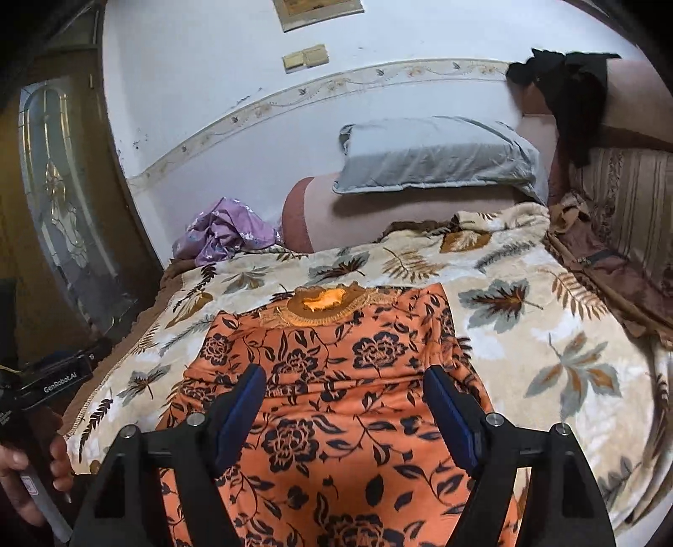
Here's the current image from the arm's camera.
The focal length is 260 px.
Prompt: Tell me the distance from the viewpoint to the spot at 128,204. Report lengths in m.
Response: 0.93 metres, roughly.

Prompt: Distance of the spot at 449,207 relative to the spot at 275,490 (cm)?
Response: About 73 centimetres.

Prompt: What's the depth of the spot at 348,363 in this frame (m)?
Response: Depth: 0.35 metres.

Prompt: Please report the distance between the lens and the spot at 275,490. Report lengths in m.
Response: I'd say 0.21 metres.

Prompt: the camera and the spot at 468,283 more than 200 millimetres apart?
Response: yep

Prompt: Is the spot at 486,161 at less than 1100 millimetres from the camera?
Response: yep

